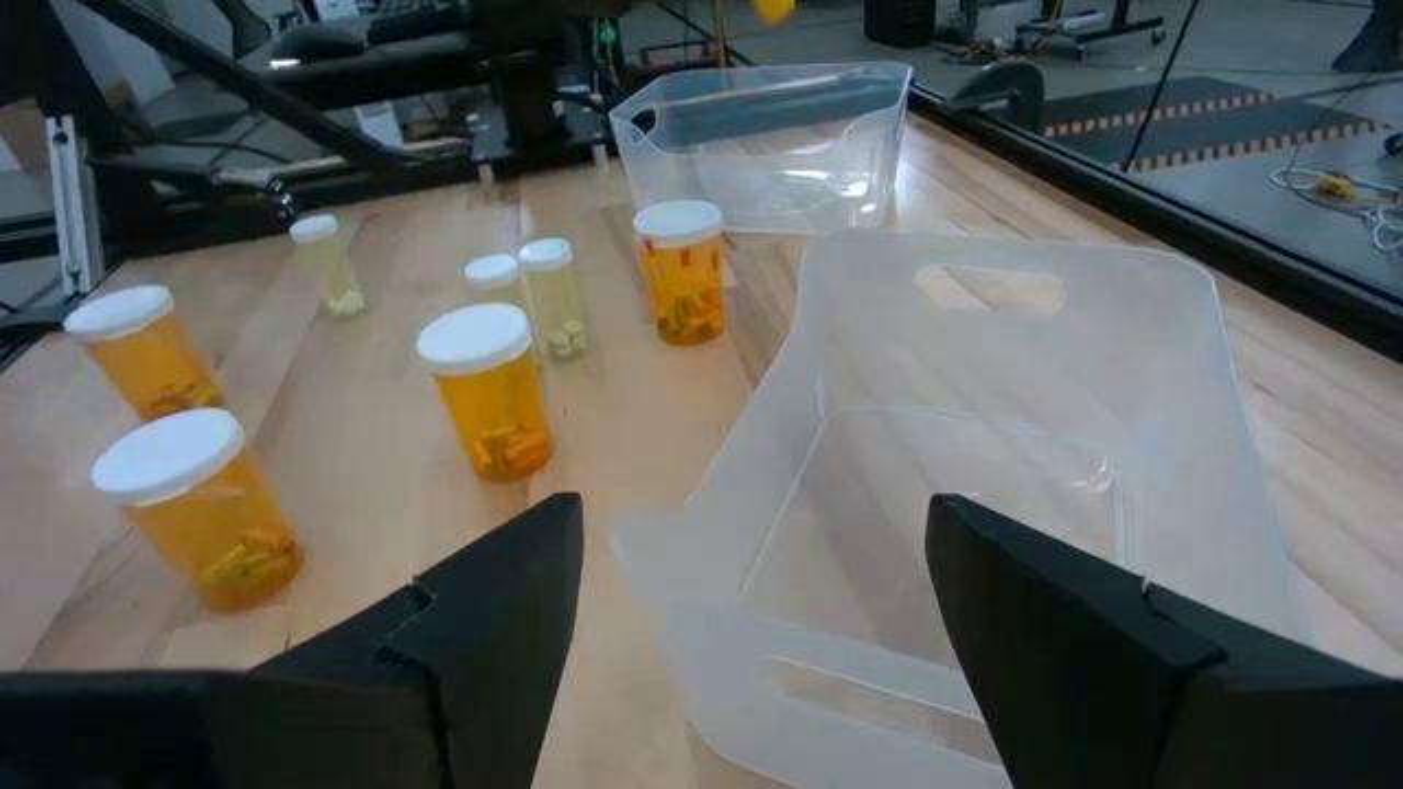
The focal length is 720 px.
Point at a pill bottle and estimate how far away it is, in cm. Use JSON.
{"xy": [178, 474], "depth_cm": 22.9}
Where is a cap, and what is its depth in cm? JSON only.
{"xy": [115, 316], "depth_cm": 33.8}
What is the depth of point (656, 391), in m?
0.353
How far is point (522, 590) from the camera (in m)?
0.078
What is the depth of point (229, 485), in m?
0.246
